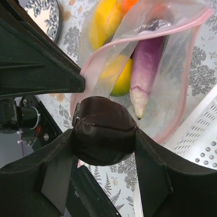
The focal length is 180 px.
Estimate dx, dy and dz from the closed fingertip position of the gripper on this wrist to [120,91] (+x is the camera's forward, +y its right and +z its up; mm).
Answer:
(147, 23, 49)

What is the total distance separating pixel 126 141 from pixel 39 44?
0.313ft

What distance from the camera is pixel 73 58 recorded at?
455 mm

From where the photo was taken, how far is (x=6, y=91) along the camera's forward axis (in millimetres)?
141

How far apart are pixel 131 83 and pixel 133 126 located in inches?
4.85

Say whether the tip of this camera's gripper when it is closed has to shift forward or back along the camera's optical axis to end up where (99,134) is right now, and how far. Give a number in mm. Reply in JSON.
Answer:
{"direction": "back", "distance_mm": 23}

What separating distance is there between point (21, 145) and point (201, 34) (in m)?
0.564

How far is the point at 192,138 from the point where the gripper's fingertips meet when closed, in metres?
0.166

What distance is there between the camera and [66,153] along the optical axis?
4.46 inches

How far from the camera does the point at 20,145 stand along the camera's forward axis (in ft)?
1.851

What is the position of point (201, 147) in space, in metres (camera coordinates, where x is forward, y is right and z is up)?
(0.277, 0.146, -0.061)

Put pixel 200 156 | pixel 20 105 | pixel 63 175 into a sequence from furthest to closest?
pixel 20 105
pixel 200 156
pixel 63 175

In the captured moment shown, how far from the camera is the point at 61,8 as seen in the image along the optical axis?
0.498m

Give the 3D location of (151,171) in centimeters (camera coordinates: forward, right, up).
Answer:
(9.2, 2.2, -3.3)

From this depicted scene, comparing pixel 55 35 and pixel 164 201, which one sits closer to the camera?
pixel 164 201

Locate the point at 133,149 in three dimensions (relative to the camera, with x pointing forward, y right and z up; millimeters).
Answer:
(138, 19, -31)

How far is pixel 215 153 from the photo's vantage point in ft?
0.874

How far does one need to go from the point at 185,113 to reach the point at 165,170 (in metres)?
0.254

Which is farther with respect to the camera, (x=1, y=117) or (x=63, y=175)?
(x=1, y=117)

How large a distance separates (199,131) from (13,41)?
0.835ft

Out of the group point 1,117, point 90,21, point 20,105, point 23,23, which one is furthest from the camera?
point 20,105

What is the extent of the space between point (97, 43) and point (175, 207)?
0.334 meters

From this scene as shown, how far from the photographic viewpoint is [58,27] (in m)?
0.480

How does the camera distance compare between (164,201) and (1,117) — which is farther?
(1,117)

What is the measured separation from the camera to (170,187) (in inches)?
2.56

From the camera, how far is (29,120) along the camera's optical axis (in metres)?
0.472

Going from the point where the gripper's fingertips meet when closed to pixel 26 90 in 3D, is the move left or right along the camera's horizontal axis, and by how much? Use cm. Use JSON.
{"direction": "left", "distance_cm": 6.4}
